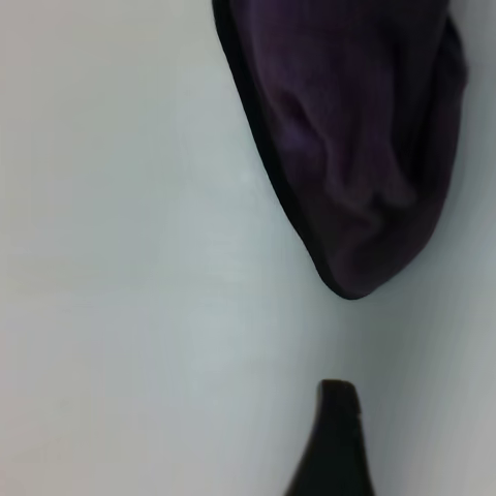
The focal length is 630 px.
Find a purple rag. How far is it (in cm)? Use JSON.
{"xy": [349, 85], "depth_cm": 28.1}
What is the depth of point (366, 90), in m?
0.282
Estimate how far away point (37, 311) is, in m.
0.348
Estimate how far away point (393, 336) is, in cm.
35.5
